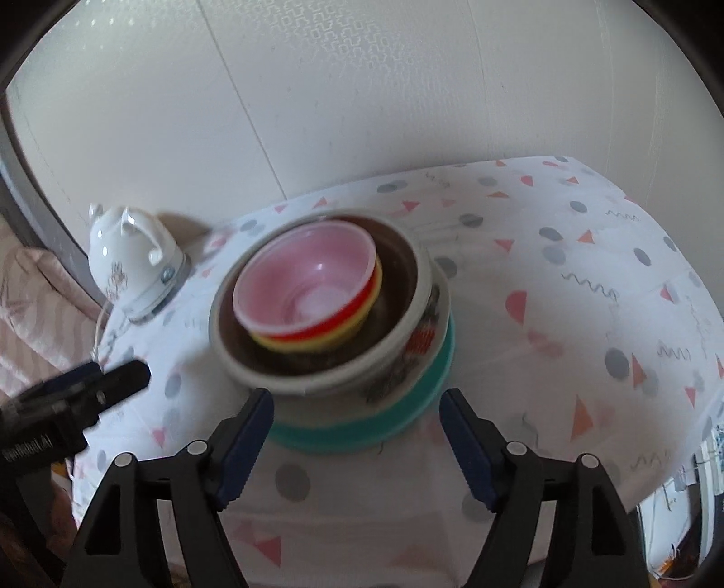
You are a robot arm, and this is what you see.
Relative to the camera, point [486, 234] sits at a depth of 27.7 cm.
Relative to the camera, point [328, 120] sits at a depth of 34.3 cm.
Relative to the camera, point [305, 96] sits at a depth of 30.6 cm.
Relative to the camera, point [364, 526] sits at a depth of 14.6 cm.
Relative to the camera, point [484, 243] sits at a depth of 26.9 cm.
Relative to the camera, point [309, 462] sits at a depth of 18.1 cm.
